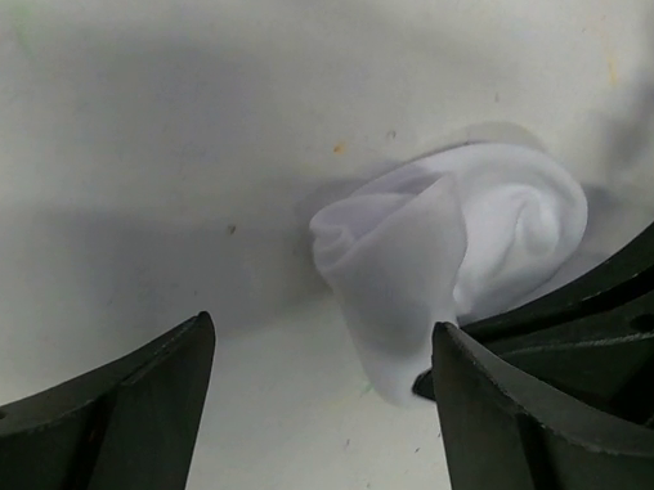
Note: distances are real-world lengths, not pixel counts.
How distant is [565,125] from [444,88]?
7.5cm

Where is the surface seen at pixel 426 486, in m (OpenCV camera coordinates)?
(0.057, 0.137, 0.276)

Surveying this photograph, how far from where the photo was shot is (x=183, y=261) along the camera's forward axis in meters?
0.154

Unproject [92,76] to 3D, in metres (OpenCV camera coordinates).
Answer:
(-0.057, -0.041, 0.125)

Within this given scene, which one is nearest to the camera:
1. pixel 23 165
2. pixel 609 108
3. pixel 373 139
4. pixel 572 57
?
pixel 23 165

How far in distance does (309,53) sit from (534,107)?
0.106 m

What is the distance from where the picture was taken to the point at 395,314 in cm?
17.1

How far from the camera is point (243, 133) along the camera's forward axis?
0.490 ft

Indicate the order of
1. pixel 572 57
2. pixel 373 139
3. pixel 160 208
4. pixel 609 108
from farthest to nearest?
1. pixel 609 108
2. pixel 572 57
3. pixel 373 139
4. pixel 160 208

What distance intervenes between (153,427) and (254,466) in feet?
0.369

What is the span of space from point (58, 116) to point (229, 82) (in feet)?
0.145

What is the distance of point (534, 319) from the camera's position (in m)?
0.185

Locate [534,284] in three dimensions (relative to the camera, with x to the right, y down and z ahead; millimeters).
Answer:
(100, 19, 239)

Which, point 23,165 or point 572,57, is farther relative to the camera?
point 572,57

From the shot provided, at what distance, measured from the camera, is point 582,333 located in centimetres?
17.0

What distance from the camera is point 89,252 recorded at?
0.140 meters

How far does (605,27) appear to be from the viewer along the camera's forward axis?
0.690ft

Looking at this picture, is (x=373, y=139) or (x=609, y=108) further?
(x=609, y=108)

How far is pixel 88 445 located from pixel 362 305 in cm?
10.7

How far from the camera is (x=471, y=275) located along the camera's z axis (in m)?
0.215

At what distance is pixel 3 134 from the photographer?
0.395 ft

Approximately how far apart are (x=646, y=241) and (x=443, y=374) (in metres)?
0.111

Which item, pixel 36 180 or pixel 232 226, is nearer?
pixel 36 180
